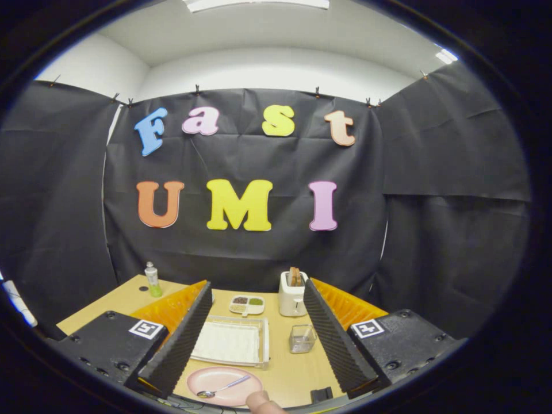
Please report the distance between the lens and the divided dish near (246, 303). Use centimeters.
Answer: Around 73.6 cm.
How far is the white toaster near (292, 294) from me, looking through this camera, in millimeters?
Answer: Close to 660 mm.
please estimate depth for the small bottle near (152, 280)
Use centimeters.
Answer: I'd estimate 64.6 cm.
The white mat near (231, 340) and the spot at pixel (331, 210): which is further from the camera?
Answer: The spot at pixel (331, 210), by depth.
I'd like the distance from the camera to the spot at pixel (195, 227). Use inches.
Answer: It's about 37.3 in away.
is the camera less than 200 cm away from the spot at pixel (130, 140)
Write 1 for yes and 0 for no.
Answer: 1
